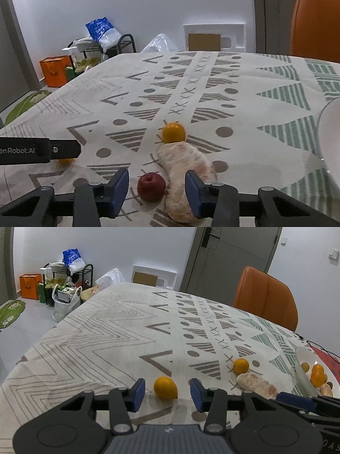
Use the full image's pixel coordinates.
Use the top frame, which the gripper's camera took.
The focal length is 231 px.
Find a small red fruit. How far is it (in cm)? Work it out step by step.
Location: (151, 186)
Edges: (137, 185), (165, 189)
Span in pixels = √((165 - 137)² + (189 - 185)²) = 28 px
Physical span ≈ 2.4 cm
Distance from the camera = focal length × physical span / span in pixels = 231 × 2.4 / 28 = 19.8 cm
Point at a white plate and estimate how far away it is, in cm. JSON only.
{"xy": [335, 137], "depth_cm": 17.2}
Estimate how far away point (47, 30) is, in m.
2.229
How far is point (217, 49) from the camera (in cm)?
158.3
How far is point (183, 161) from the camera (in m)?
0.202
